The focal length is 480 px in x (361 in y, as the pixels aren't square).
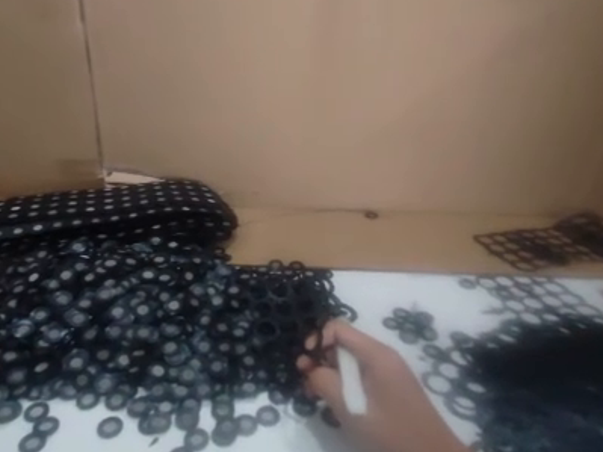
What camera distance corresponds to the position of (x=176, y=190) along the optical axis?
672 mm

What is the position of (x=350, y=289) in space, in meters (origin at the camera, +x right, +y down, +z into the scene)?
(0.051, 0.092, 0.621)

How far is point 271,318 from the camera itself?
0.527 meters

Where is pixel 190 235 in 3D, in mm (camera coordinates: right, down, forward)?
(-150, 14, 642)

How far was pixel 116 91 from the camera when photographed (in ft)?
2.011

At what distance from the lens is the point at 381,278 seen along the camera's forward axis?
2.124 ft

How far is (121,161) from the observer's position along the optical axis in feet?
2.310

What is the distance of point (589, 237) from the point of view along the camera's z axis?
0.781 meters

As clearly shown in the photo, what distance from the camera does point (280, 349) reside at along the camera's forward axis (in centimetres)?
50.6

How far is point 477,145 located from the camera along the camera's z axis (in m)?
0.726

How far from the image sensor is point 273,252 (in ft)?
2.186

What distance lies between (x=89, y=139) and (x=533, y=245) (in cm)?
67.0

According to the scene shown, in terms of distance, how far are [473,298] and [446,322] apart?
0.068 meters

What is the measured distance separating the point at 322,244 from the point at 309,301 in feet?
0.554

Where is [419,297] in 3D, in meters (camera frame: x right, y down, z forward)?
(0.129, 0.101, 0.619)
